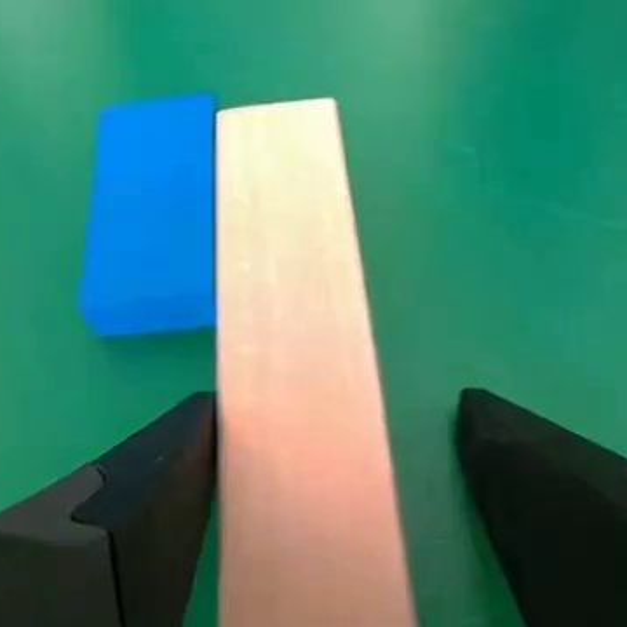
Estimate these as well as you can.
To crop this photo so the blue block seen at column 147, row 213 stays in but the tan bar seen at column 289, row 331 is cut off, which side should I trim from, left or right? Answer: right
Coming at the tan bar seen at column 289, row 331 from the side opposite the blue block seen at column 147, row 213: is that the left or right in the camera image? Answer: right
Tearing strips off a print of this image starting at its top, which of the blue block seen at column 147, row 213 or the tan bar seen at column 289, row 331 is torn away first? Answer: the blue block
